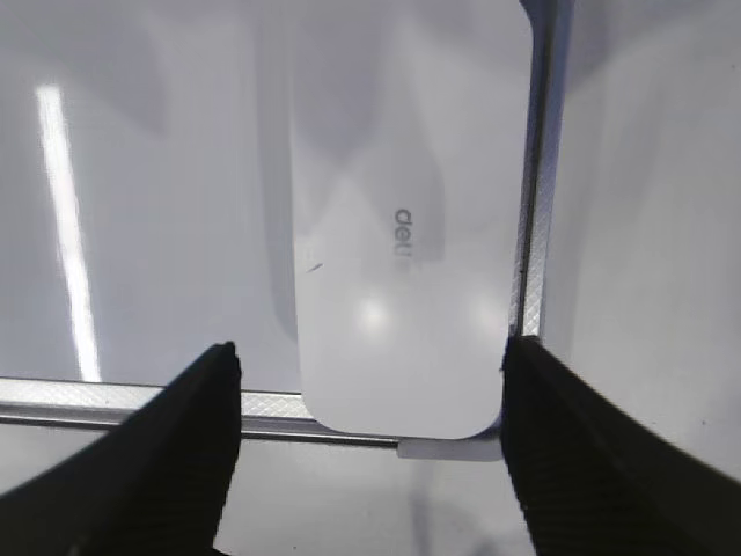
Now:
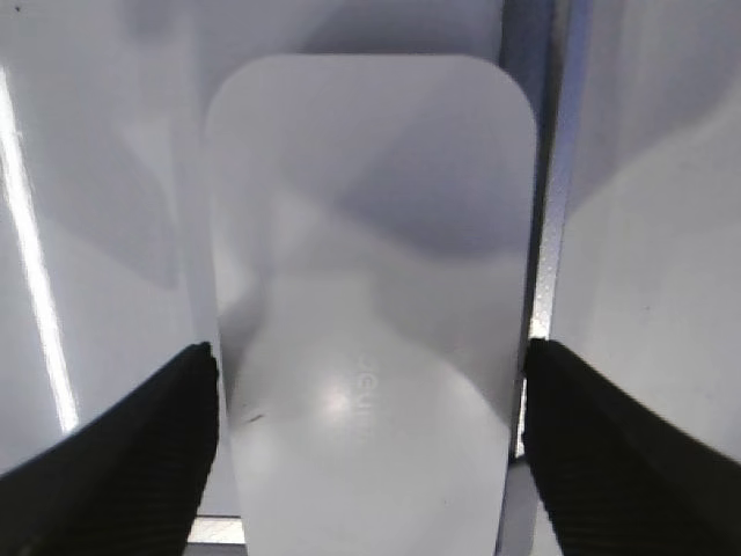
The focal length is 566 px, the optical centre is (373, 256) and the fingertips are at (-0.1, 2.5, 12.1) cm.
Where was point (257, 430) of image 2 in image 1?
[316, 278]
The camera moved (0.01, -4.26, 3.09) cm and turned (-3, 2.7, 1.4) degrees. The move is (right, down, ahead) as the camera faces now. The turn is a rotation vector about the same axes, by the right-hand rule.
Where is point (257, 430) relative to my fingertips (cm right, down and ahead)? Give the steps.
Match in image 1: (316, 278)
Lens distortion: small
Without the rotation = (316, 278) rotated by (3, -2.7, -1.4) degrees = (289, 250)
Parallax in y = 250 - 430 = -180 px
Pixels from centre = 250 - 256 = -6 px
Depth = (focal length × move down - pixels from centre × move ahead) / parallax = (566 × (-4.26) - (-6) × 3.09) / (-180) = (-2411.16 - (-18.54)) / (-180) = -2392.62 / (-180) = 13.3 cm
Right of the camera = (x - centre x) × depth / focal length = (257 - 373) × 13.3 / 566 = -2.7 cm
Down from the camera = (y - centre y) × depth / focal length = (430 - 256) × 13.3 / 566 = 4.1 cm
Offset = (right, down, depth) - fingertips = (-2.7, 4.1, 13.3) - (-0.1, 2.5, 12.1) = (-2.6, 1.6, 1.2) cm
If I closed now, would that point be between the fingertips? no
